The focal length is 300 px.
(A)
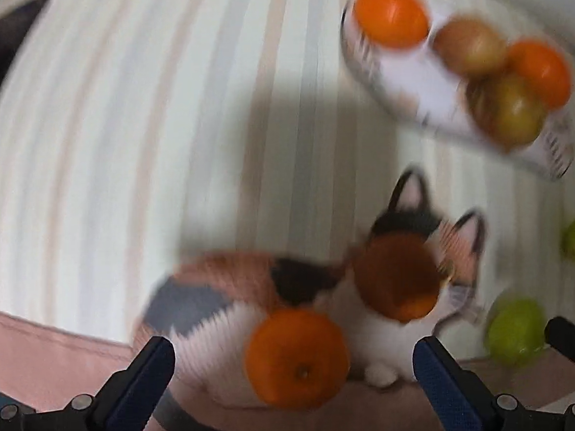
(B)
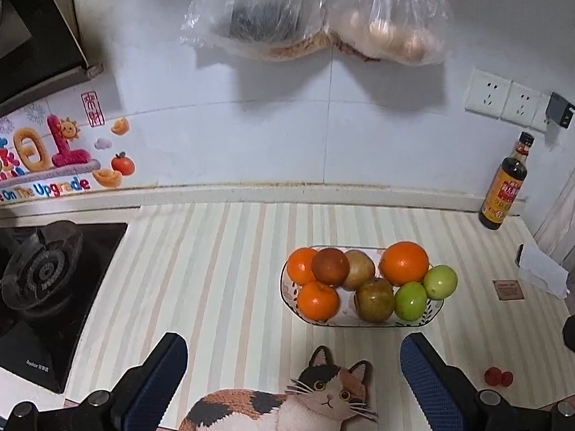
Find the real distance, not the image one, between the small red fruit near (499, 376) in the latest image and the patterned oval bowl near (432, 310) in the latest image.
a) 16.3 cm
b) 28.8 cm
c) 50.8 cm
a
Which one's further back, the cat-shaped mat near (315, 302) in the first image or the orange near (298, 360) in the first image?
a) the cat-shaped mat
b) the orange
a
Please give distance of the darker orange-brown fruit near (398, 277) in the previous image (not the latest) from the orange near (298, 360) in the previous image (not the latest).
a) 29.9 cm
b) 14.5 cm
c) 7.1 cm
c
